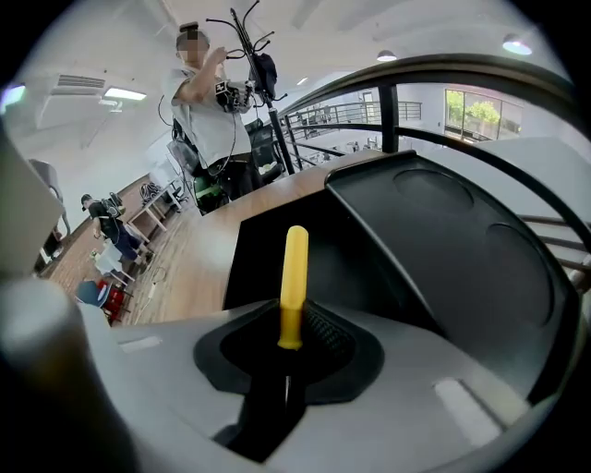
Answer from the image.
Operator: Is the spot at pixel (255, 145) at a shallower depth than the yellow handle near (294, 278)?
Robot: No.
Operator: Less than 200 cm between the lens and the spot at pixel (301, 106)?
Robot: Yes.
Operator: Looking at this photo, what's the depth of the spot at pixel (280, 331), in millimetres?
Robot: 95
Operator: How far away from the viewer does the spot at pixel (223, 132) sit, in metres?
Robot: 0.543
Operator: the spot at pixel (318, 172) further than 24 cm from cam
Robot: Yes.
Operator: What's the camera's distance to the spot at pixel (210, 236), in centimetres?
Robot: 28.8
